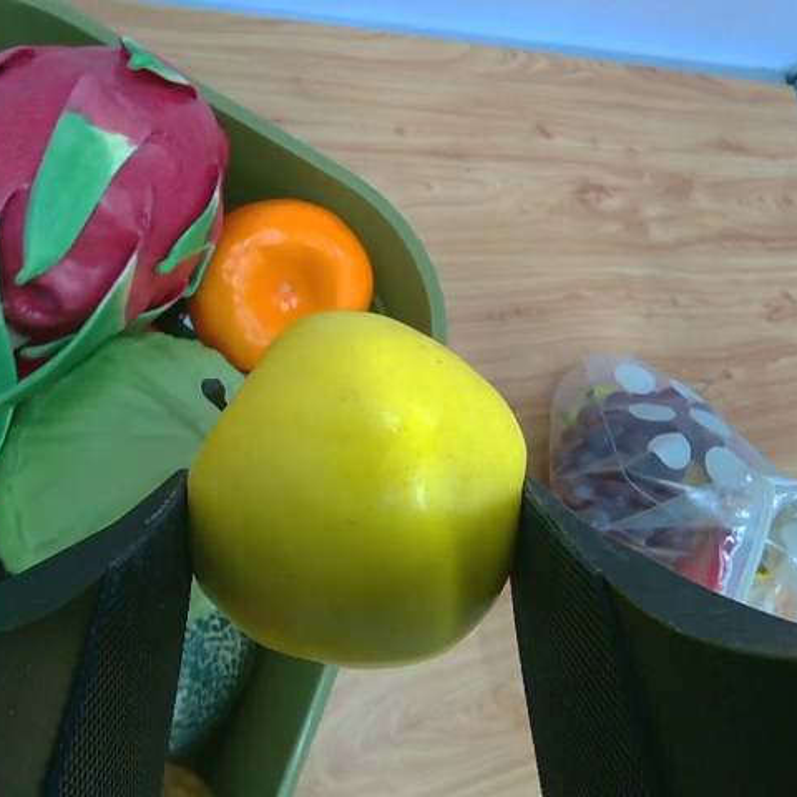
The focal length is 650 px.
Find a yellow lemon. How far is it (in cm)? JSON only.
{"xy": [354, 484], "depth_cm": 11.3}
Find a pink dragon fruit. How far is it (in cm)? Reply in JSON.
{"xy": [68, 166], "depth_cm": 19.0}
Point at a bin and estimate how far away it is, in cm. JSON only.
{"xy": [384, 249], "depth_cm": 30.5}
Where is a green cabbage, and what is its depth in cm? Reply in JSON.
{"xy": [102, 449], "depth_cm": 18.7}
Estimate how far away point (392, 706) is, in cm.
40.6
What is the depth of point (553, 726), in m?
0.103
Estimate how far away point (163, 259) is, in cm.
22.0
